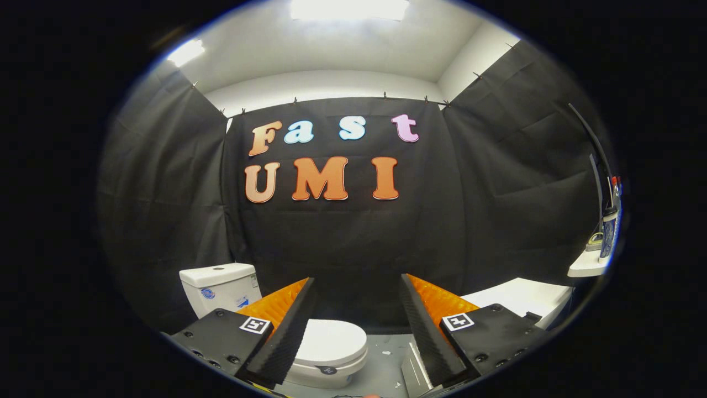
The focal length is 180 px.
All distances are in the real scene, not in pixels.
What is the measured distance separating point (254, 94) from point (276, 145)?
4.746 ft

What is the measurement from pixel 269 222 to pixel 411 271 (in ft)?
3.940

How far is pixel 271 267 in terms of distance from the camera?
130.1 centimetres

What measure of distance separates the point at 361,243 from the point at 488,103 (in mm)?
1594

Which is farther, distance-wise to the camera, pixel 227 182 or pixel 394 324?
pixel 227 182

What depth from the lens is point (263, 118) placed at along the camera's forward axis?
1478 mm

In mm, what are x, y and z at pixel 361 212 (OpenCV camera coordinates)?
(22, 85, 1277)

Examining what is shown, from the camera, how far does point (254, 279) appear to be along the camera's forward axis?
2.274ft

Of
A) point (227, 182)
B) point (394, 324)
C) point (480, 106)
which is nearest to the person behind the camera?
point (480, 106)

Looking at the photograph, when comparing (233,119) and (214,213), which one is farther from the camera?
(233,119)

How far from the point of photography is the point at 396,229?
124.0 cm

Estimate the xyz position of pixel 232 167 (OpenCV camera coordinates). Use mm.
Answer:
(-1232, -386, 1381)

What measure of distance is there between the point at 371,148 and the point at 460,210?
87.3cm

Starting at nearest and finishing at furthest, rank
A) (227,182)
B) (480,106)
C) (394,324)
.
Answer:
(480,106), (394,324), (227,182)

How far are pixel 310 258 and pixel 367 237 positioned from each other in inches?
19.01

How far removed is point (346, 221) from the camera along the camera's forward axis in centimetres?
127.8

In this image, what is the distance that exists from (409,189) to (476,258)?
2.597 ft

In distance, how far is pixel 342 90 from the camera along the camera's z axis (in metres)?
1.919

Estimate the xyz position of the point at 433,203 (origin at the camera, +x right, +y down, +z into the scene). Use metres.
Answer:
(0.549, 0.007, 1.215)

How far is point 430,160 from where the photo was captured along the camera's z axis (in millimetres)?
1262

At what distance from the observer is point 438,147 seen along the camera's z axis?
124.8cm

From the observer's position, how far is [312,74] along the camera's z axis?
1947mm
